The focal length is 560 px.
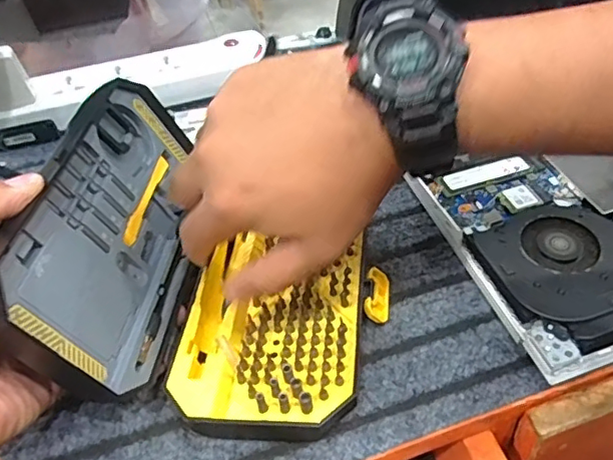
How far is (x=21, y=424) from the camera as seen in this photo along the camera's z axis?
0.29 meters

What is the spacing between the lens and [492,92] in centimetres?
21.8

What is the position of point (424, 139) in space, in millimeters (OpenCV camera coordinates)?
(47, -36, 218)

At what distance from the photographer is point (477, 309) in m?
0.35

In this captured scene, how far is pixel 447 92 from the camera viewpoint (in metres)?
0.21

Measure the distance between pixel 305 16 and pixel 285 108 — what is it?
2.70 metres

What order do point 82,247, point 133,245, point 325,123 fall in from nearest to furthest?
1. point 325,123
2. point 82,247
3. point 133,245

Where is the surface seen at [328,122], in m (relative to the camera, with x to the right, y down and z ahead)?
(0.009, -0.045, 0.234)

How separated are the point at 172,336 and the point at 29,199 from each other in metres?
0.11

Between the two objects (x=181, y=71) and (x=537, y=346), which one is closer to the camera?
(x=537, y=346)

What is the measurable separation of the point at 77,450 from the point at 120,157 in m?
0.17

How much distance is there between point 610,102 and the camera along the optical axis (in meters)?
0.21

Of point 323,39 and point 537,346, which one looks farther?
point 323,39

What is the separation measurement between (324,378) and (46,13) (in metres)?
0.59

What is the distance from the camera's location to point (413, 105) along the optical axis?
209 millimetres

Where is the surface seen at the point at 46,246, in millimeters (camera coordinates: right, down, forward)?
(-126, 8, 284)

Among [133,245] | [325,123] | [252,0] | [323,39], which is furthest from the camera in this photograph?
[252,0]

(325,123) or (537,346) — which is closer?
(325,123)

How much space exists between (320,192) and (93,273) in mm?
140

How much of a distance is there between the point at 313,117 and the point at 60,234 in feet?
0.48

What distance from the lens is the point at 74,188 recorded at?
1.028 feet

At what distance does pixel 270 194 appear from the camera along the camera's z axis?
0.802 ft

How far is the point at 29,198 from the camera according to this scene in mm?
277
